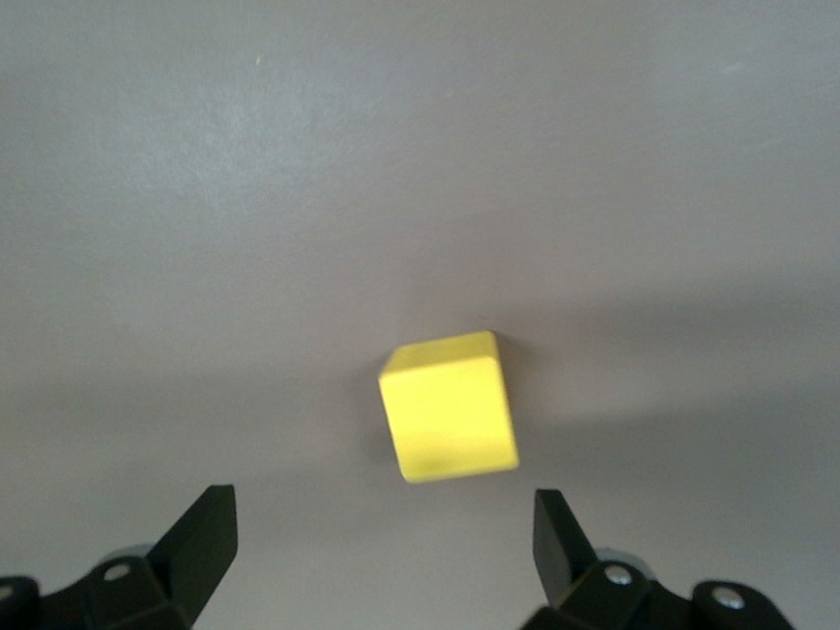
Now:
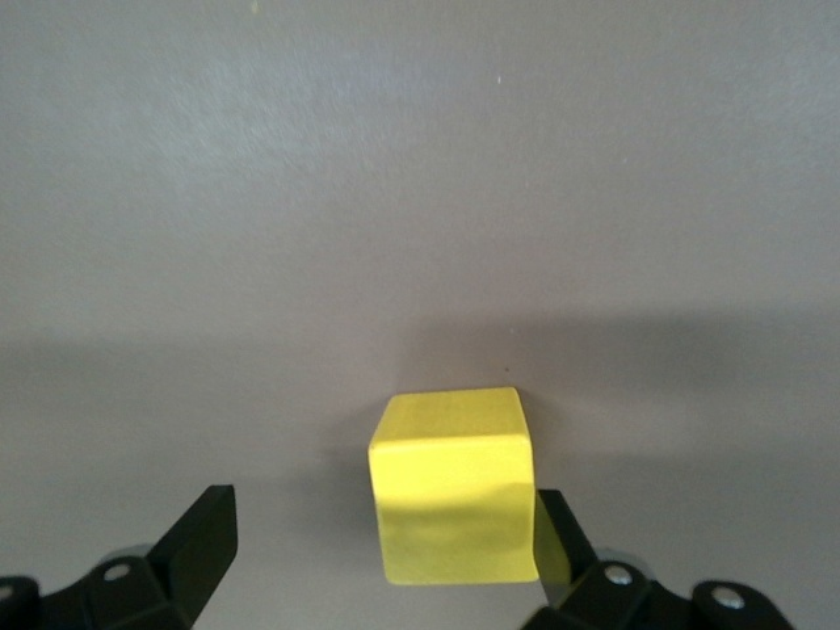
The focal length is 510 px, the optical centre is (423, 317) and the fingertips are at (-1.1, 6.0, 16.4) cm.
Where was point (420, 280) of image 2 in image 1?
[408, 254]
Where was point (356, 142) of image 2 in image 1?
[346, 153]
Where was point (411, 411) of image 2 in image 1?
[411, 355]
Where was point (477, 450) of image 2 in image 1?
[461, 373]
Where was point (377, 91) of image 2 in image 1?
[359, 111]
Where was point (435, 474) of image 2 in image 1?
[431, 393]
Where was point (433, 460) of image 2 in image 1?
[429, 382]
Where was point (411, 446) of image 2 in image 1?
[412, 372]
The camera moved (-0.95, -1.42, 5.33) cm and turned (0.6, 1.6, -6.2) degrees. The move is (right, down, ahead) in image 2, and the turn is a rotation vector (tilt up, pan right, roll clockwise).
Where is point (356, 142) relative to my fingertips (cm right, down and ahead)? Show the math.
Match in image 1: (346, 153)
Lens distortion: small
With the camera's turn undone = (346, 153) rotated by (-0.6, -1.6, 6.2) degrees = (350, 150)
Shift in y = 150 - 142 = 8 px, too small to triangulate
Depth: about 18.5 cm
Right of the camera = (x - centre x) * depth / focal length = (356 - 423) * 18.5 / 510 = -2.4 cm
Down from the camera = (y - centre y) * depth / focal length = (142 - 317) * 18.5 / 510 = -6.3 cm
Offset = (right, down, depth) - fingertips = (-2.4, -6.3, 18.5) - (-1.1, 6.0, 16.4) = (-1.3, -12.3, 2.1) cm
If I closed now, would that point be between the fingertips? no
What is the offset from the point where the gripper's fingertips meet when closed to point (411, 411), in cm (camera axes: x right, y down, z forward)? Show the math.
Match in image 1: (411, 355)
Lens distortion: small
With the camera's turn undone = (411, 355) rotated by (-0.6, -1.6, 6.2) degrees = (392, 358)
Shift in y = 358 - 411 = -53 px
Pixels from centre = 358 - 317 = 41 px
Depth = (focal length * move down - pixels from centre * move ahead) / shift = (510 * (-1.42) - 41 * 5.33) / (-53) = (-724.2 - 218.53) / (-53) = -942.73 / (-53) = 17.8 cm
Right of the camera = (x - centre x) * depth / focal length = (411 - 423) * 17.8 / 510 = -0.4 cm
Down from the camera = (y - centre y) * depth / focal length = (411 - 317) * 17.8 / 510 = 3.3 cm
Offset = (right, down, depth) - fingertips = (-0.4, 3.3, 17.8) - (-1.1, 6.0, 16.4) = (0.7, -2.7, 1.4) cm
If I closed now, would that point be between the fingertips? no
